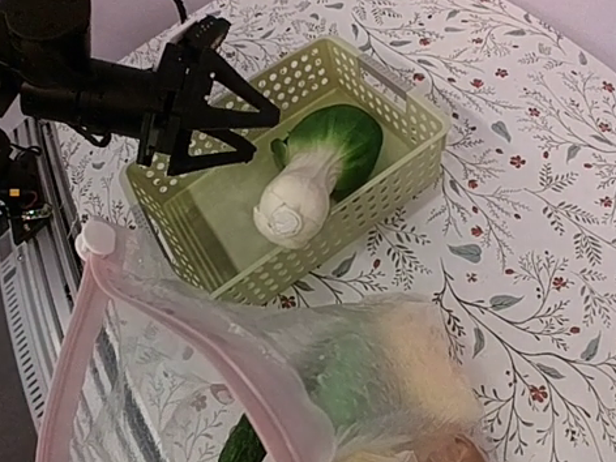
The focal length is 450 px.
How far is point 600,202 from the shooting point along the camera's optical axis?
15.66 inches

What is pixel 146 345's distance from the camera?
44.3cm

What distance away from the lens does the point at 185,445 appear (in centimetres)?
38.1

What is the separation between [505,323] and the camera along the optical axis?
0.37 m

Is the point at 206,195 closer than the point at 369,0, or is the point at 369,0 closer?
the point at 206,195

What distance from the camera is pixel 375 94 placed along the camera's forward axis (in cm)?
47.6

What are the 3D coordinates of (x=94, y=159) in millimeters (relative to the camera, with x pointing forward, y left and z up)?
(610, 318, 110)

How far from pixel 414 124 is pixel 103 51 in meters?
0.62

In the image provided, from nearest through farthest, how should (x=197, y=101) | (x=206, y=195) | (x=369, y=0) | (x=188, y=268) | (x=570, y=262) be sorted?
(x=197, y=101), (x=570, y=262), (x=188, y=268), (x=206, y=195), (x=369, y=0)

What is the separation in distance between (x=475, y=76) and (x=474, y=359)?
1.147ft

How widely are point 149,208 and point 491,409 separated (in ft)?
1.30

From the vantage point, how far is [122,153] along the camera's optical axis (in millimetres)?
598

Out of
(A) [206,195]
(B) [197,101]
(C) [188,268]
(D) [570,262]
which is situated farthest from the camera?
(A) [206,195]

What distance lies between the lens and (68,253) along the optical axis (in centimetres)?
53.4

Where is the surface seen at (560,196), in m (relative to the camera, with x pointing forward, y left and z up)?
(0.412, -0.263, 0.039)

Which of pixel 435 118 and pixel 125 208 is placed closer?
pixel 435 118

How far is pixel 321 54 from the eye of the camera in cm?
50.0

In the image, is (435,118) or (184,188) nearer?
(435,118)

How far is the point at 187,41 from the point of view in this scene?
1.122ft

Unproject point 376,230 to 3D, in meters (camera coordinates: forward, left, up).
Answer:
(0.445, -0.069, 0.001)

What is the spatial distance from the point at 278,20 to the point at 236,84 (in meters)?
0.41

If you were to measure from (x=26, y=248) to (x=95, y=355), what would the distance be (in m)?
0.24

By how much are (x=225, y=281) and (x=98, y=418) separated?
0.21 m
